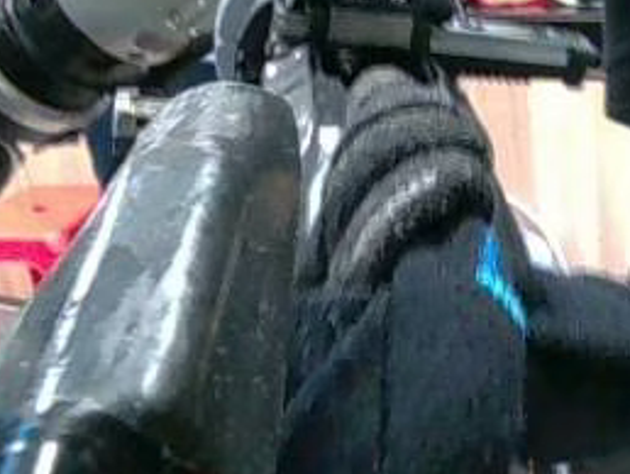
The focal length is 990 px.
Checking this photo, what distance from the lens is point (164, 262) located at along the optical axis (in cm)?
6.5

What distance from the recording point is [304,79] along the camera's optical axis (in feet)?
0.682

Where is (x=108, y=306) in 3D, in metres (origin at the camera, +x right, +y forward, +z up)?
(-0.012, 0.063, -0.004)

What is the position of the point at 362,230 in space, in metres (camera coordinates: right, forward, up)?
(0.007, 0.143, 0.001)

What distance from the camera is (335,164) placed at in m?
0.173

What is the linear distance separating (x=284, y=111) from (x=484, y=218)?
69mm

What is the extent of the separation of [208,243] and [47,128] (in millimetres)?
325

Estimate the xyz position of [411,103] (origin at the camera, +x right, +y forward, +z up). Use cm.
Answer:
(1.9, 19.0, 2.6)

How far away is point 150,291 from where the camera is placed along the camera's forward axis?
2.49 inches

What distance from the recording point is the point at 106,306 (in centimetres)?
6.3

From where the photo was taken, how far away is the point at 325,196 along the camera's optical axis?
0.160m

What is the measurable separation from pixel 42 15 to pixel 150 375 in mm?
301

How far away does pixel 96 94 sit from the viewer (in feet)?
1.172

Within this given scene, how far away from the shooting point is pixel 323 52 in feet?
0.701

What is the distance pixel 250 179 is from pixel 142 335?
1.8cm

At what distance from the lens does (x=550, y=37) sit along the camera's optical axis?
232 millimetres
